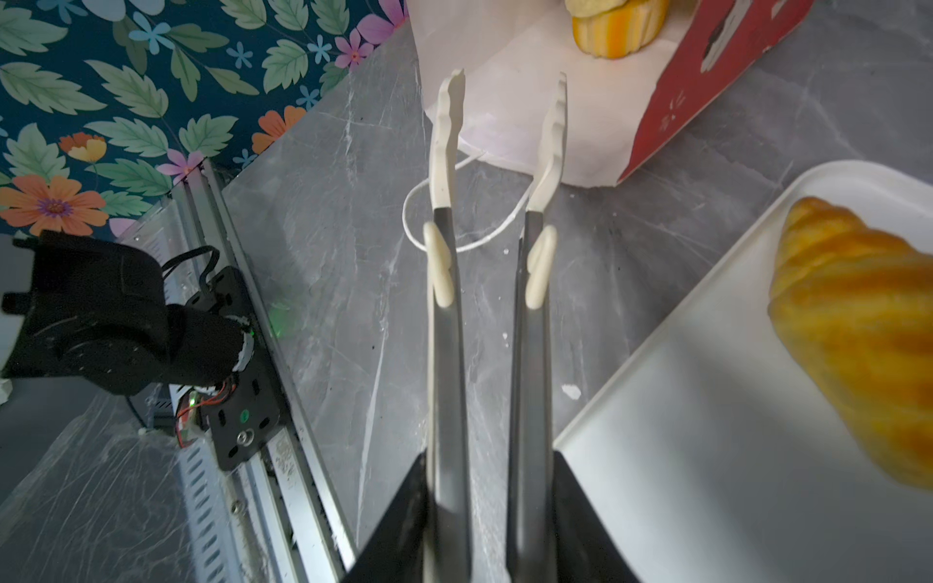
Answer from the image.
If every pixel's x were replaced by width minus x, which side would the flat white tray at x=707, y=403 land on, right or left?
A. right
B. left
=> B
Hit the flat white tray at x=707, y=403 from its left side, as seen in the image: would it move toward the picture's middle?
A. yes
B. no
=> B
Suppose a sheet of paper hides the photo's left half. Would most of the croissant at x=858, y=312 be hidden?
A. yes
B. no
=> B
